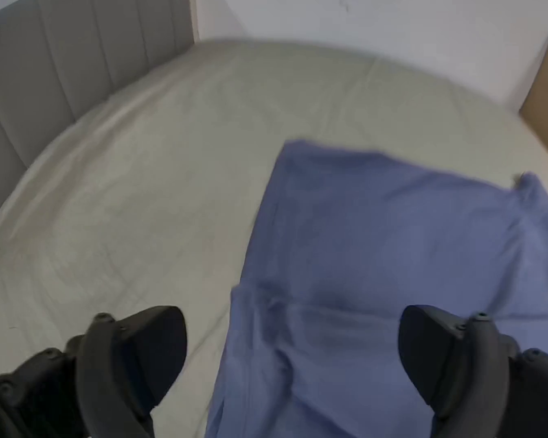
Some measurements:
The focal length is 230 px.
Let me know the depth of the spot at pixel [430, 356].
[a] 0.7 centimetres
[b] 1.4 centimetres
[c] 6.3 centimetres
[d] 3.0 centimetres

[c] 6.3 centimetres

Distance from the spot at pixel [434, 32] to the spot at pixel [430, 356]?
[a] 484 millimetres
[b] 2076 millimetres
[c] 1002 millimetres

[c] 1002 millimetres

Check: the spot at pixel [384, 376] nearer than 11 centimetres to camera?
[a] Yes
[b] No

[b] No

